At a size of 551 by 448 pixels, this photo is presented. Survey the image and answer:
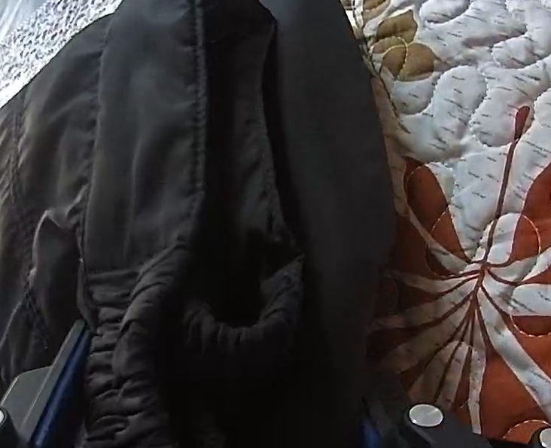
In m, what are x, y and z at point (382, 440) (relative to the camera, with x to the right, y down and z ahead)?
(0.020, 0.039, 0.076)

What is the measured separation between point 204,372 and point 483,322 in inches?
3.52

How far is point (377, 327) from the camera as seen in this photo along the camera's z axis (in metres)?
0.151

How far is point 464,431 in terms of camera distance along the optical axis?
0.242 feet

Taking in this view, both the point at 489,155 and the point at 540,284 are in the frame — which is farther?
the point at 489,155

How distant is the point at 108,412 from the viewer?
0.083 meters

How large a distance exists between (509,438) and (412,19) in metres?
0.169

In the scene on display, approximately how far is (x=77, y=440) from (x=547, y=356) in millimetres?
125

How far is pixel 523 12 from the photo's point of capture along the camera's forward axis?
0.157 metres

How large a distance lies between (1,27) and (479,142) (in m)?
0.875

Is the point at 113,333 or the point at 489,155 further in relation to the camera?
the point at 489,155

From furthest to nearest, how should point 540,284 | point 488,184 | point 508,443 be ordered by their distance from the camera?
point 488,184
point 540,284
point 508,443

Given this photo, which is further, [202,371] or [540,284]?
[540,284]

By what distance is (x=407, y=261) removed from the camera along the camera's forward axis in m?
0.154

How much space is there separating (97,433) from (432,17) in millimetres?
197

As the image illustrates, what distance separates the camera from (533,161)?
138 millimetres

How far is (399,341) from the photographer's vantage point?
0.474 ft

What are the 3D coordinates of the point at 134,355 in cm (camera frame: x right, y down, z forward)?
(-2.7, 2.6, 8.5)

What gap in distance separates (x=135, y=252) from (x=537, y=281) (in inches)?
4.54

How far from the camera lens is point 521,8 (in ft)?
0.521

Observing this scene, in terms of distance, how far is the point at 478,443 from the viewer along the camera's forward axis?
7.6 cm

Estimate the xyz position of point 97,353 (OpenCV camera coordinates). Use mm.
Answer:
(-37, 28, 91)

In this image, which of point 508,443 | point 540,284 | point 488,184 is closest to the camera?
point 508,443
